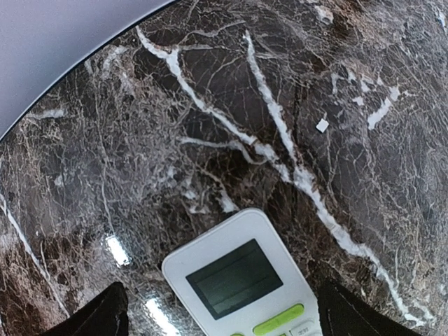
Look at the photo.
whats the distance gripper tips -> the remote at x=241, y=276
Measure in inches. Distance from the claw tips to the remote at x=241, y=276 is estimated at 0.7 in.
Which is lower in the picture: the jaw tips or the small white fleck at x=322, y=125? In the picture, the jaw tips appear lower than the small white fleck at x=322, y=125.
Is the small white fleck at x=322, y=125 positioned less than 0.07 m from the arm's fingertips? No.
